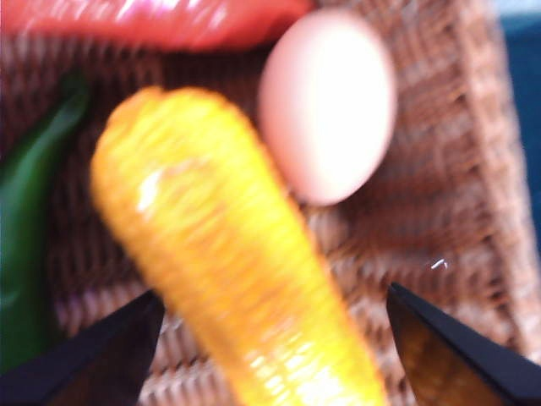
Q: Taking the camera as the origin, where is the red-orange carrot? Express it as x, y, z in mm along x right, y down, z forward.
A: (-35, -55, 116)
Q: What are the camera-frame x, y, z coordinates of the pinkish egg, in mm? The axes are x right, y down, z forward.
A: (16, -30, 119)
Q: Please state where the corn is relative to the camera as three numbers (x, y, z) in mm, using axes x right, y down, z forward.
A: (-13, 21, 103)
